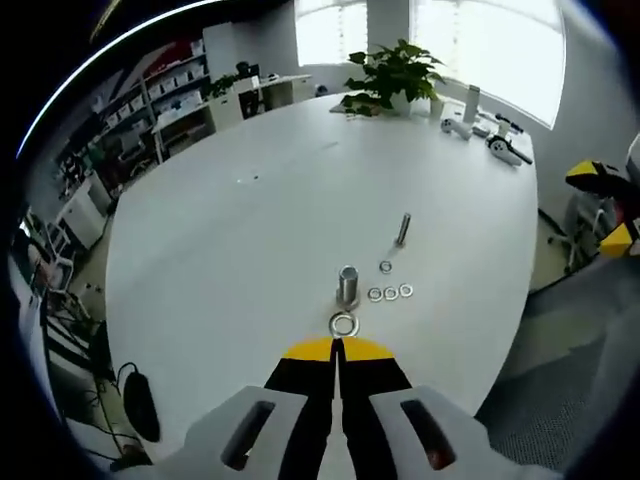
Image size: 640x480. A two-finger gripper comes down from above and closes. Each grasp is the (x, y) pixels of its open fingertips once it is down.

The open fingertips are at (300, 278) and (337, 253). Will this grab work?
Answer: No

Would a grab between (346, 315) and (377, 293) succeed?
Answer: No

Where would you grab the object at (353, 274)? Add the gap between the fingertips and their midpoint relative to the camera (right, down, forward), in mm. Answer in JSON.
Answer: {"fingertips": [[332, 298], [363, 278]], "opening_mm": 43, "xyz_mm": [16, 49, 233]}

